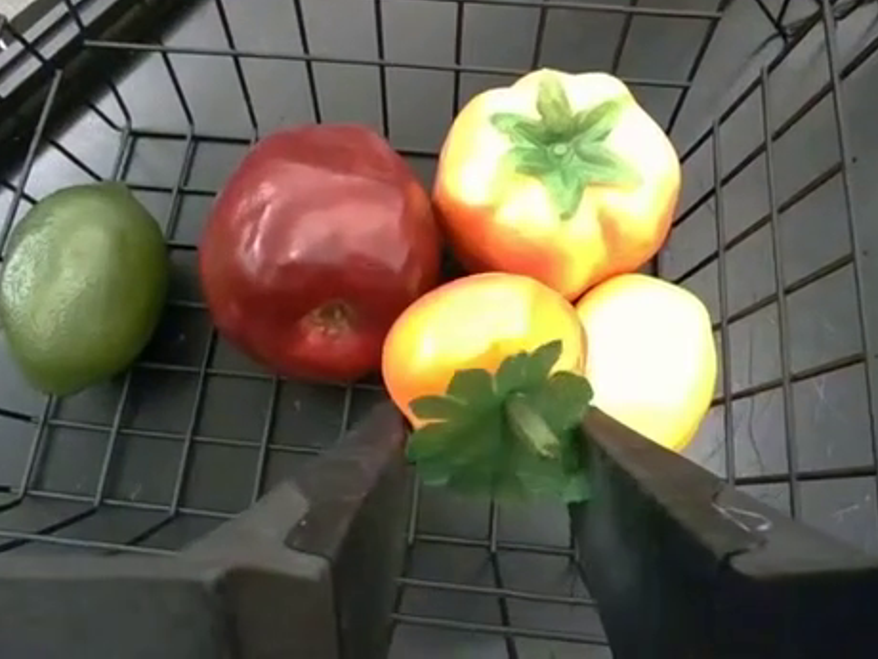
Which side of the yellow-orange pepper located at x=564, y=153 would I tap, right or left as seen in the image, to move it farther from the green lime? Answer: left
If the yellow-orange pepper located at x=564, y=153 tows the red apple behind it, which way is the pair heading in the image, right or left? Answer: right
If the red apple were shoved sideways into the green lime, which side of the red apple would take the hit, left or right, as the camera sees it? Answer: left
